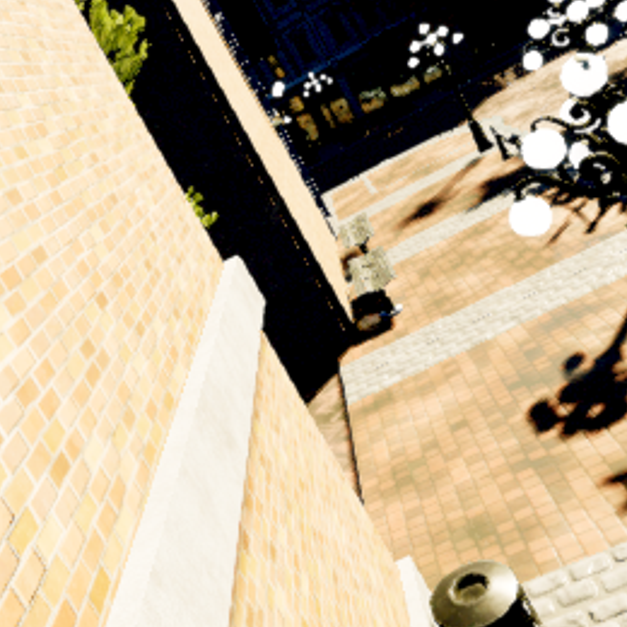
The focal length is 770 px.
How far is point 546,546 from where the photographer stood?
279 inches

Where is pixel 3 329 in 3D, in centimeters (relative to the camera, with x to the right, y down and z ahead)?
(-89, 4, 213)

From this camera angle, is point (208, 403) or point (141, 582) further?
point (208, 403)

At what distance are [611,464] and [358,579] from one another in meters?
3.70

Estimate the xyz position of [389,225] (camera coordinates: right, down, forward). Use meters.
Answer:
(1.71, -2.22, 18.91)

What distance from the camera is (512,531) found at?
743cm

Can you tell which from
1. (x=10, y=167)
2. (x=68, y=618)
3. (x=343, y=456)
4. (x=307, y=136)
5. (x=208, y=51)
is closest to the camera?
(x=68, y=618)

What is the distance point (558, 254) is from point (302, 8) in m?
27.2

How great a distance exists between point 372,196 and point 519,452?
49.8ft

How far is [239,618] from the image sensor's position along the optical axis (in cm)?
287

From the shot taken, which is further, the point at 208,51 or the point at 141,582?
the point at 208,51

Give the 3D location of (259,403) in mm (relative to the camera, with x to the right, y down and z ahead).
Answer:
(-340, 492, 4522)

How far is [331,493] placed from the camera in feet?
17.1

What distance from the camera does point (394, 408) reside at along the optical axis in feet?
34.4

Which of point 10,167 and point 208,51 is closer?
point 10,167

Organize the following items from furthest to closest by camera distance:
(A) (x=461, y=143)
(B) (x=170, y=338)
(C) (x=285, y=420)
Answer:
(A) (x=461, y=143)
(C) (x=285, y=420)
(B) (x=170, y=338)

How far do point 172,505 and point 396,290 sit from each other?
1224cm

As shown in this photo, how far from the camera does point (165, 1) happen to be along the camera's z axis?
1148cm

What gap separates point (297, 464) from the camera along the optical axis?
472 cm

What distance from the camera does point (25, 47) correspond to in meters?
3.42

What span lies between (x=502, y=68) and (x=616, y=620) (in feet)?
100

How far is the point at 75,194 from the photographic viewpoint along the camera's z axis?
3188 mm

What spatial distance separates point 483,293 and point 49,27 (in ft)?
31.1
